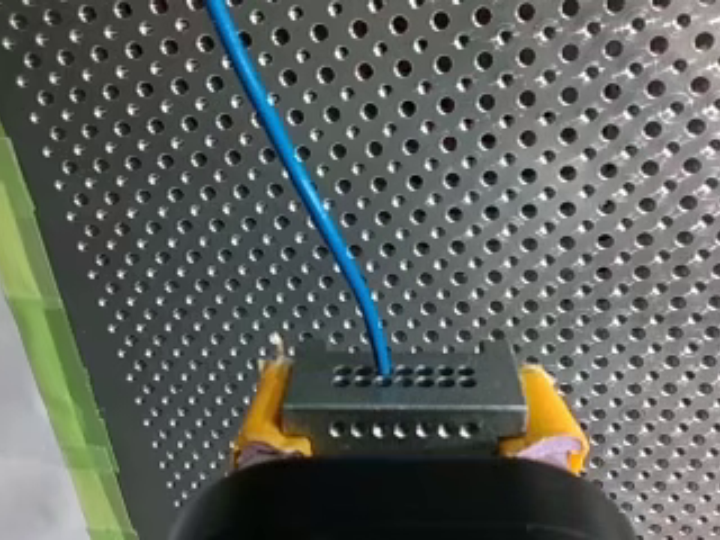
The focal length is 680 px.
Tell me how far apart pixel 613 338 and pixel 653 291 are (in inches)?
1.47

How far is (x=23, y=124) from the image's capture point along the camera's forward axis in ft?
1.307

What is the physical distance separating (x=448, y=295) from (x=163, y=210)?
0.580 ft

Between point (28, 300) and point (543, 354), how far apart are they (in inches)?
13.23

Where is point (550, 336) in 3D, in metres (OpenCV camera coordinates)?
(0.114, 0.040, 0.399)

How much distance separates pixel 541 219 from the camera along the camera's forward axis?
365 millimetres

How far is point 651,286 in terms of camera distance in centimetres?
37.1

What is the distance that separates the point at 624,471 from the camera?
437 millimetres

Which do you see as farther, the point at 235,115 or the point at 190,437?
the point at 190,437

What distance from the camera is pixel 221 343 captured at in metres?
0.448

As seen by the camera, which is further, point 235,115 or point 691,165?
point 235,115

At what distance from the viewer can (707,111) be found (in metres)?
0.324

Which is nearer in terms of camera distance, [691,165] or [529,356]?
[691,165]

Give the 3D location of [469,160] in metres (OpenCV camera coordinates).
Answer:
(0.058, -0.058, 0.361)

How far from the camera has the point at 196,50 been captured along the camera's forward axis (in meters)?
0.358

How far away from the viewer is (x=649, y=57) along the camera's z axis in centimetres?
31.7

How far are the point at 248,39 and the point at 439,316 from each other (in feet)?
0.612
